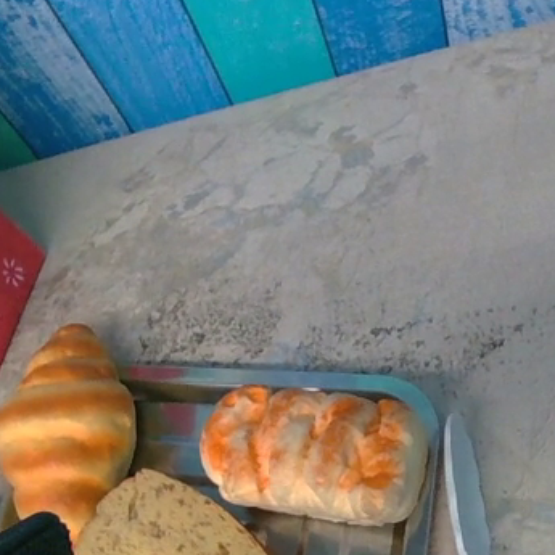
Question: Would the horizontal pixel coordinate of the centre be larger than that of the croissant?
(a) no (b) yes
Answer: b

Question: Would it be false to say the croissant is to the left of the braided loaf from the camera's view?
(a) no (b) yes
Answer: a

